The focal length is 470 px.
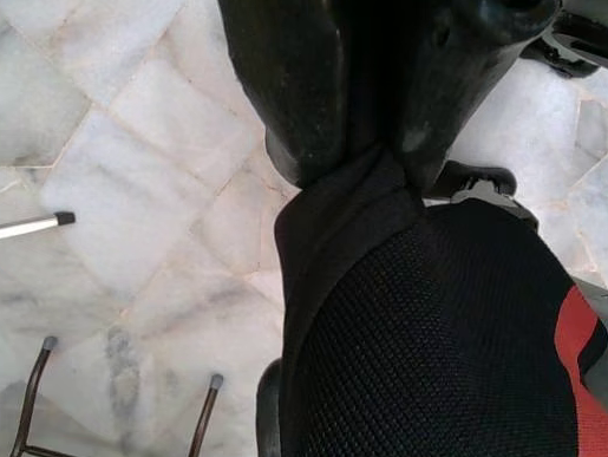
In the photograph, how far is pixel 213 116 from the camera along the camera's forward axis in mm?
830

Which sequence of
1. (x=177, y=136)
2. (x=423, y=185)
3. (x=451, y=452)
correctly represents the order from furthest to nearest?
1. (x=177, y=136)
2. (x=423, y=185)
3. (x=451, y=452)

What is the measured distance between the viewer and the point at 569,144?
719 mm

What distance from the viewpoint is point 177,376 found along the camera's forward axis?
1.049 m

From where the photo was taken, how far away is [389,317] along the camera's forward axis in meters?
0.069

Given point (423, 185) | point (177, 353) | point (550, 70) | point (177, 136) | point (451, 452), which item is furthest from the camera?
point (177, 353)

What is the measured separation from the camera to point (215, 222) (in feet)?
2.961

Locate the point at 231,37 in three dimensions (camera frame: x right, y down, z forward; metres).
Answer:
(-0.009, -0.025, 0.061)

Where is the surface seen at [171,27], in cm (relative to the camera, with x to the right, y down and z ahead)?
(-21.9, -33.3, 78.9)

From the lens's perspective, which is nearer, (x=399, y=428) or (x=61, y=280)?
(x=399, y=428)

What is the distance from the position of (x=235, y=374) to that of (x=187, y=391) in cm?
12.7

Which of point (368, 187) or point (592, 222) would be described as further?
point (592, 222)

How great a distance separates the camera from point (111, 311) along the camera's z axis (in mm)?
1005

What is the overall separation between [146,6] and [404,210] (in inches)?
33.19

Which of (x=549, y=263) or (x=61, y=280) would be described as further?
(x=61, y=280)

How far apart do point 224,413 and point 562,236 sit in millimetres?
795

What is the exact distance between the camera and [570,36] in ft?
1.319

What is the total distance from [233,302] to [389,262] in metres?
0.912

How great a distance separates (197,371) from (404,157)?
3.428 feet

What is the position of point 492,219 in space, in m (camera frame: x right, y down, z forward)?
(0.039, -0.002, 0.095)

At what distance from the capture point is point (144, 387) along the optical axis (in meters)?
1.071

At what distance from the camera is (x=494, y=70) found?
61mm

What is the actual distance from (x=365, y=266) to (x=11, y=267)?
43.95 inches
